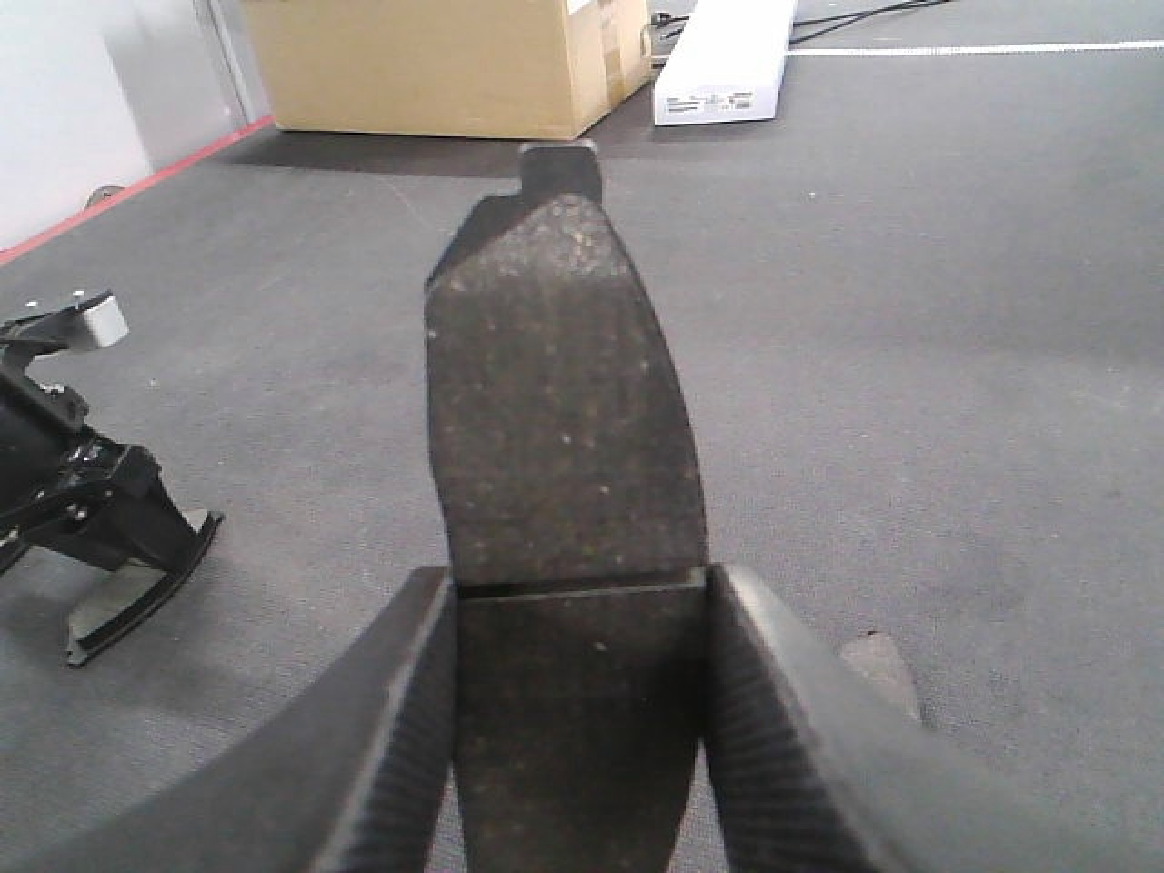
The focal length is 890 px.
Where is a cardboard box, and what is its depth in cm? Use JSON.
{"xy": [442, 68], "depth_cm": 106.3}
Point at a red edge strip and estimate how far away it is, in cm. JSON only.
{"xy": [82, 217], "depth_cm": 105.4}
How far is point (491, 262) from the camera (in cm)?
11.8
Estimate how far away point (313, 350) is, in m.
0.709
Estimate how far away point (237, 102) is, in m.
1.313
